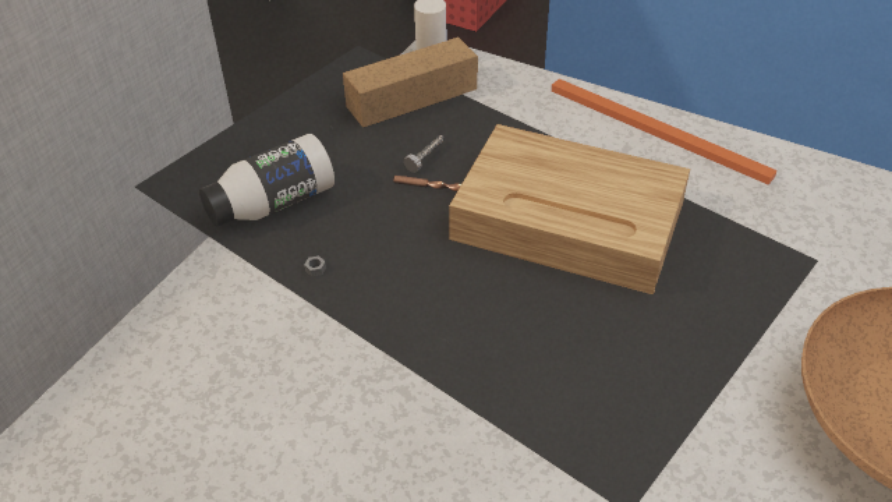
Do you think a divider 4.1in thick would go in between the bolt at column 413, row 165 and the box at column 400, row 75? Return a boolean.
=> False
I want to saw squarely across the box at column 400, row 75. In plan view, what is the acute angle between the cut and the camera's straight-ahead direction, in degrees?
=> 29 deg
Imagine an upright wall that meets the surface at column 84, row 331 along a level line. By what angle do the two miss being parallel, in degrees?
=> 0 deg
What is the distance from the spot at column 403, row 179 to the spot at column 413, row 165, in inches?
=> 0.6in
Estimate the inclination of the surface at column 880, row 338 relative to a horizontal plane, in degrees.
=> 37 deg
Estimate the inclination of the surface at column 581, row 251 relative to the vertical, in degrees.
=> 0 deg
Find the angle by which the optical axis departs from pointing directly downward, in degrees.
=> 45 deg
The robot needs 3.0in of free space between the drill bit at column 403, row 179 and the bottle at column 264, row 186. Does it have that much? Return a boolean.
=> False
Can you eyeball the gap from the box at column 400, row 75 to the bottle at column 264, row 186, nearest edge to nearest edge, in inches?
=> 2.5in
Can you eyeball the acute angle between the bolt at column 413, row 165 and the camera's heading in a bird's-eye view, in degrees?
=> 36 deg
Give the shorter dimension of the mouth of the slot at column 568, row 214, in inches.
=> 0.7in
